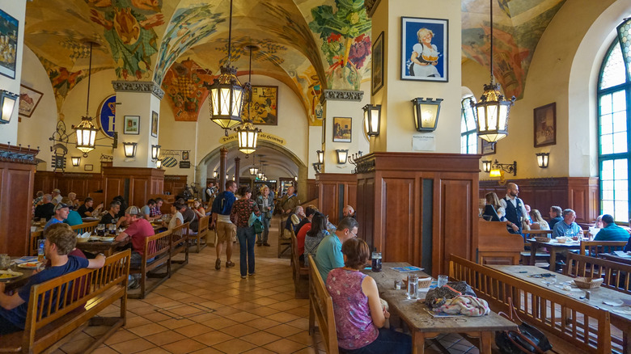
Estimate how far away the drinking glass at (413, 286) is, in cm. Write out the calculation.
Endpoints: (413, 274), (412, 299)
Real size: about 19.6 cm
Apparent size = sqrt((413 - 412)^2 + (299 - 274)^2) = 25 px
Focal length: about 360 px
Distance = focal length * real size / apparent size = 360 * 19.6 / 25 = 282.2 cm
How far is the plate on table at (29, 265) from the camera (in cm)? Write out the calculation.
Endpoints: (17, 265), (41, 265)
Real size: about 22.9 cm
Apparent size = 41 - 17 = 24 px
Distance = focal length * real size / apparent size = 360 * 22.9 / 24 = 343.5 cm
